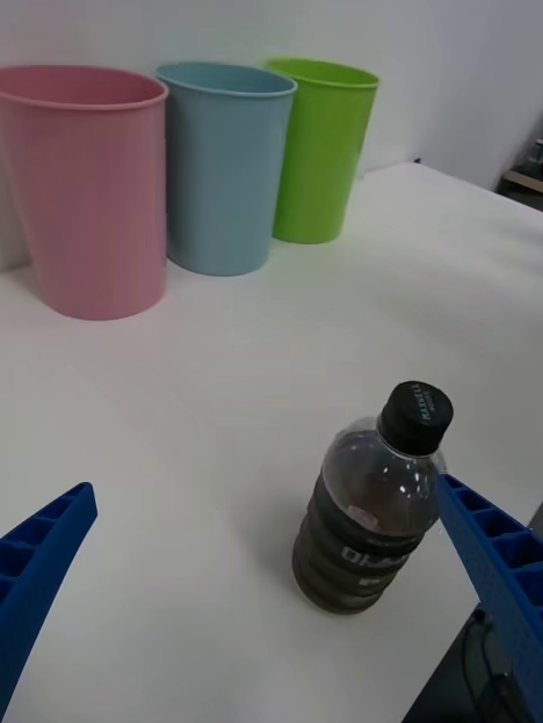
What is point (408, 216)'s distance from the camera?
2.760 ft

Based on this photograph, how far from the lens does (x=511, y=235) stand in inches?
32.67

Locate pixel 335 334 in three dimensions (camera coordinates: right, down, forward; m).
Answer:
(0.077, -0.033, 0.545)

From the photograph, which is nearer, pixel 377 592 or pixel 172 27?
pixel 377 592

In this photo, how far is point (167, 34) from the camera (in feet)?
1.763

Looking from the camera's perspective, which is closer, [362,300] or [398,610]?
[398,610]

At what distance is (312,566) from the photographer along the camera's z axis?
290mm

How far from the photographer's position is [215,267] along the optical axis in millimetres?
603

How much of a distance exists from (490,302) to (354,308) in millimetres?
206

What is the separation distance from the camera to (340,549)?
0.258m

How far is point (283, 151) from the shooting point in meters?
0.567

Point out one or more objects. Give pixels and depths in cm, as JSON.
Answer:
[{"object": "bottle", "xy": [369, 506], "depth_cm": 23.1}]

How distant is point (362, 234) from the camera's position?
0.760 meters

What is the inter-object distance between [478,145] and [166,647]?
1411 mm

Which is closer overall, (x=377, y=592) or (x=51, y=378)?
(x=377, y=592)

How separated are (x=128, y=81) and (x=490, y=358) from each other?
0.513m

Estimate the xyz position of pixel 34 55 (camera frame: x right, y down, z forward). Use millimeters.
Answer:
(-243, -314, 462)

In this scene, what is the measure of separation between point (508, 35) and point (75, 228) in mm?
1149
